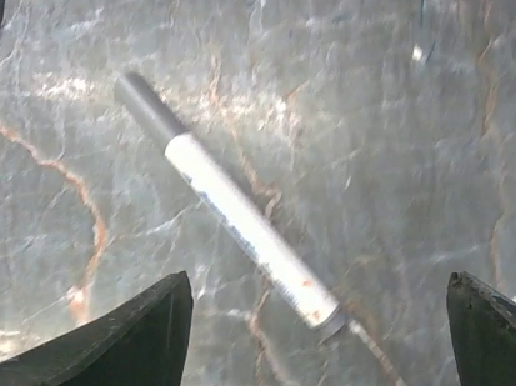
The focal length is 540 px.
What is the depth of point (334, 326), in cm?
20.9
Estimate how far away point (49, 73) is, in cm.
20.4
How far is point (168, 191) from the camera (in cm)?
20.6
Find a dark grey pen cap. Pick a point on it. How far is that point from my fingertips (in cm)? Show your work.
Where the fingertips would meet: pixel (318, 283), depth ≈ 15.0 cm
Dark grey pen cap: pixel (153, 114), depth ≈ 20.6 cm
Forward = object depth − fingertip depth = 20.6 − 15.0 = 5.6 cm
Right of the fingertips ≈ -6.4 cm
Down from the fingertips ≈ -5.8 cm
Total distance = √(forward² + right² + down²) = √(5.6² + (-6.4)² + (-5.8)²) = 10.3 cm
